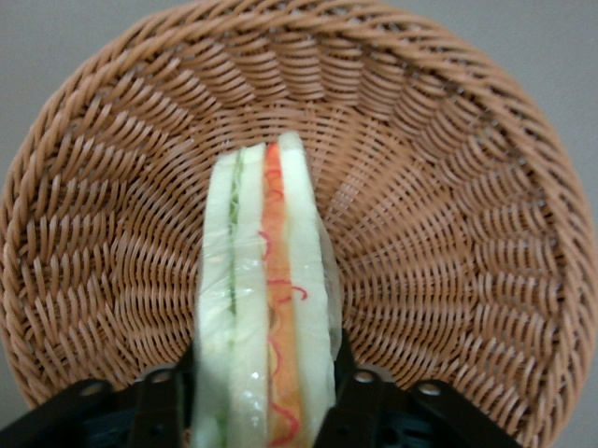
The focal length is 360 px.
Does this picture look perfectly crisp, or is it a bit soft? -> A bit soft
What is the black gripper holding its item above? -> A woven basket
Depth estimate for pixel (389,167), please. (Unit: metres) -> 0.198
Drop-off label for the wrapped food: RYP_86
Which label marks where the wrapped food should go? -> The wrapped food should go to RYP_86.
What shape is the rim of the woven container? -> Round
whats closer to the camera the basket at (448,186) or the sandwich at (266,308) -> sandwich
